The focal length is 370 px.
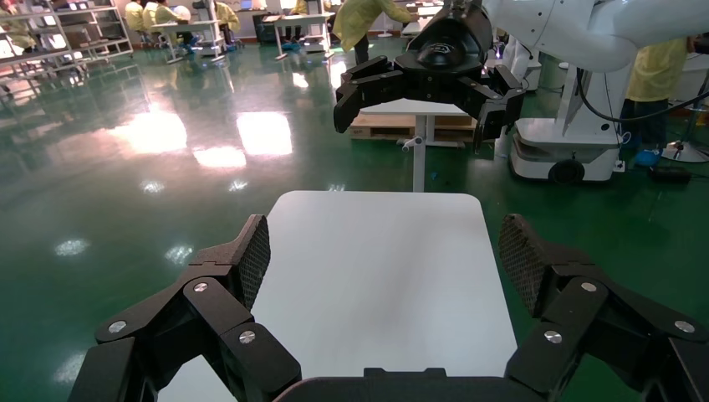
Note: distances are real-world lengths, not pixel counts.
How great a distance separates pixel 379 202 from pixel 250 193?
178.1cm

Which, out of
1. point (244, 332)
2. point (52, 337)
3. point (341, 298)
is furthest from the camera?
point (52, 337)

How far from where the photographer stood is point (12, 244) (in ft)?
6.80

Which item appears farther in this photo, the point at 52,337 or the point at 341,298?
the point at 52,337

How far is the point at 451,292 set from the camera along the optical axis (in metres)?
0.69

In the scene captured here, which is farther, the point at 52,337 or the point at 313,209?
the point at 52,337

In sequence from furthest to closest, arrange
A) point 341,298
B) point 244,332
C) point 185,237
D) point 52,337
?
point 185,237, point 52,337, point 341,298, point 244,332

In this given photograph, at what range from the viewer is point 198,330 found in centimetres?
10.3

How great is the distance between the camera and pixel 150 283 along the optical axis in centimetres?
184.4

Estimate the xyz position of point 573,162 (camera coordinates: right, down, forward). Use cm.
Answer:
(134.1, -26.2, 222.7)

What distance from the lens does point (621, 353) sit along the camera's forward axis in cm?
10.0

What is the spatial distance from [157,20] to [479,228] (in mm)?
6266

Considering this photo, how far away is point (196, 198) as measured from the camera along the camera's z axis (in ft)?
8.11

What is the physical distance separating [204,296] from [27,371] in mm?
1948

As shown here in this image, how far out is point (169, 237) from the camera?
213.5 centimetres

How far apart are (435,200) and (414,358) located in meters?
0.48

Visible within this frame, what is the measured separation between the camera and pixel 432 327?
2.033 ft

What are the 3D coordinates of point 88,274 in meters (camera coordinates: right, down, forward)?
(-1.390, 0.358, 1.874)

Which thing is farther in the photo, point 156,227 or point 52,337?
point 156,227

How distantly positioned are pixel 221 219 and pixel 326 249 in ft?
5.58

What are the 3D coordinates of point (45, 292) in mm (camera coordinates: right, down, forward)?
(-1525, 429, 1773)

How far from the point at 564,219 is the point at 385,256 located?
1.68m

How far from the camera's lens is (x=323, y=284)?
0.69 meters
